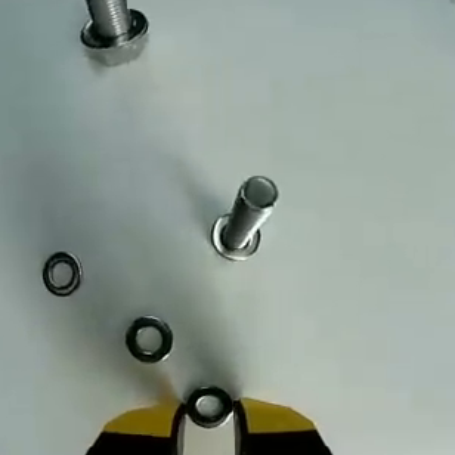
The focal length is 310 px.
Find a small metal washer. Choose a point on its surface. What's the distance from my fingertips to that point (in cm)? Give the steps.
Where the fingertips would meet: pixel (223, 393), depth ~ 12.8 cm
Small metal washer: pixel (61, 260), depth ~ 12.8 cm
Ahead = object depth - fingertip depth = 12.8 - 12.8 = 0.0 cm
Right of the fingertips ~ -7.1 cm
Down from the fingertips ~ -5.8 cm
Distance = sqrt(ahead**2 + right**2 + down**2) = sqrt(0.0**2 + (-7.1)**2 + (-5.8)**2) = 9.2 cm
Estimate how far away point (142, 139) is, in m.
0.135
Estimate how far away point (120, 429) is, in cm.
8.3
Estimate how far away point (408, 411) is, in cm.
12.2
